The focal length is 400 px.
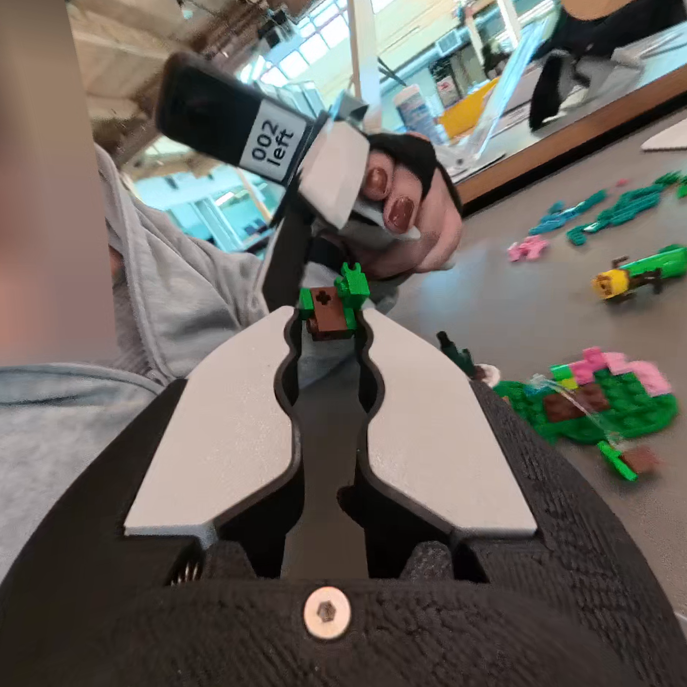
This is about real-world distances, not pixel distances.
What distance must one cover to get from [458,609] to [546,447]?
0.040 metres

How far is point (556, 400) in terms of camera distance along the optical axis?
193 millimetres

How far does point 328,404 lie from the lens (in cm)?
33.9

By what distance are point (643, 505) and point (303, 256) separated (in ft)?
0.547

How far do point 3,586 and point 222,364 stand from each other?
0.055 meters

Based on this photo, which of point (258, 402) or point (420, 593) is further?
point (258, 402)

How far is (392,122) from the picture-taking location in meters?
1.265

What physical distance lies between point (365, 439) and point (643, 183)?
0.448m

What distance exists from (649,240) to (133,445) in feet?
1.176

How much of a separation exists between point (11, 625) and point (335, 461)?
22.4 centimetres

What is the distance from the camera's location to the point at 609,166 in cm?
47.7

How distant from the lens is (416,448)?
0.257 ft

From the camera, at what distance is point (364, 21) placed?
0.569 meters

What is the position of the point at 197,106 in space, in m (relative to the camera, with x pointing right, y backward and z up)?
(-0.080, -0.210, 0.128)

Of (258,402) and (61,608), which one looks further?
(258,402)

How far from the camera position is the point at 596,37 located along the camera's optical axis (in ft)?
2.023

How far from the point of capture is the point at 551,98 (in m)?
0.652

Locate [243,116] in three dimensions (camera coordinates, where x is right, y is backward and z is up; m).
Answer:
(-0.058, -0.222, 0.129)

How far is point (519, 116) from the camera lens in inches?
37.43

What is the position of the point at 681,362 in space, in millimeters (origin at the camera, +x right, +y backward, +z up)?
(159, -194, -9)
